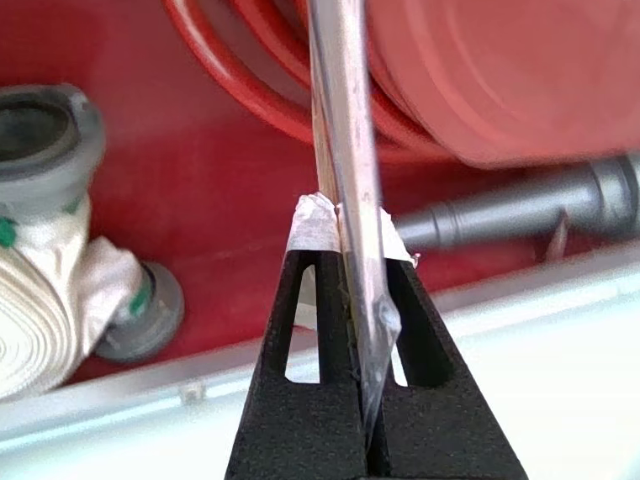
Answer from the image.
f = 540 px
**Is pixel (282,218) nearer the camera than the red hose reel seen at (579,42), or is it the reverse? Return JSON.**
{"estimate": "red hose reel seen at (579,42)"}

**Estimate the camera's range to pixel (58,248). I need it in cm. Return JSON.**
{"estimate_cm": 37.7}

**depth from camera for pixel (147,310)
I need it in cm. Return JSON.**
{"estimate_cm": 51.6}

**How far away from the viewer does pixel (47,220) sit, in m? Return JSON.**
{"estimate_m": 0.354}

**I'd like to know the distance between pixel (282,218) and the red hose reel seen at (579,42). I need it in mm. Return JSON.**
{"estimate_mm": 338}

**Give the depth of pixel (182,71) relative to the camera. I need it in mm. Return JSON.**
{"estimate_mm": 401}

